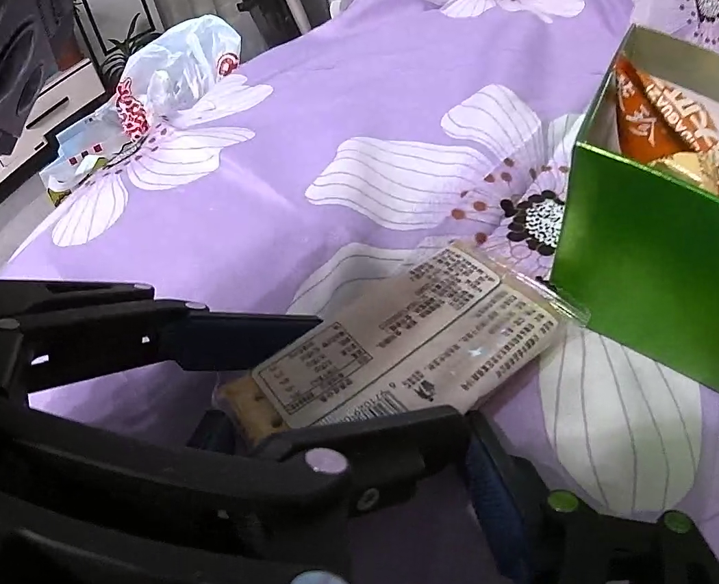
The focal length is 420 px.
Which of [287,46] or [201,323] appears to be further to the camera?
[287,46]

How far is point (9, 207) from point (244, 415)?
1.99 m

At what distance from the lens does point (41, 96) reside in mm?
1303

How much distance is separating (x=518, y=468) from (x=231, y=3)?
192.8 cm

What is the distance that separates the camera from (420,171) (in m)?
0.21

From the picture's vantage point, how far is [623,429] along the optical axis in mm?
111

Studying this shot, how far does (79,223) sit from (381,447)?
253 millimetres

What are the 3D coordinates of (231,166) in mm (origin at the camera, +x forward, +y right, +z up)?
(235, -75, 76)

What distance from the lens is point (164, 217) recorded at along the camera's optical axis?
215 mm

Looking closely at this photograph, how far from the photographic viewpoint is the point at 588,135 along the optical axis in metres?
0.10

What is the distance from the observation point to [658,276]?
103mm

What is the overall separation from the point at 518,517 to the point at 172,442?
0.367 feet

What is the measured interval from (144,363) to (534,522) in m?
0.11

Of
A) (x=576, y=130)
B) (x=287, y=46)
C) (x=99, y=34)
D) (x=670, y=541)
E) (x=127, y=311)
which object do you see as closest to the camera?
(x=670, y=541)

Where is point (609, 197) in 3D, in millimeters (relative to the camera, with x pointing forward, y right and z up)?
(99, 68, 26)

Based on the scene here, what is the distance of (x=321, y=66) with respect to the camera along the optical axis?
321 mm

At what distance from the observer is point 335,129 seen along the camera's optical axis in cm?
24.4

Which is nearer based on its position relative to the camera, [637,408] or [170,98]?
[637,408]

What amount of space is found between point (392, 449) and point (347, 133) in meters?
0.20

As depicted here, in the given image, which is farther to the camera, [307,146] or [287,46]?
[287,46]

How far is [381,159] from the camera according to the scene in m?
0.22

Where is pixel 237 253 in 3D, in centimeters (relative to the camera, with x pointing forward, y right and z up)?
(18.5, -5.5, 1.8)

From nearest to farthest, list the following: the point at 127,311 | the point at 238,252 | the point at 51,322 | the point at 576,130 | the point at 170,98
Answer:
the point at 51,322
the point at 127,311
the point at 238,252
the point at 576,130
the point at 170,98
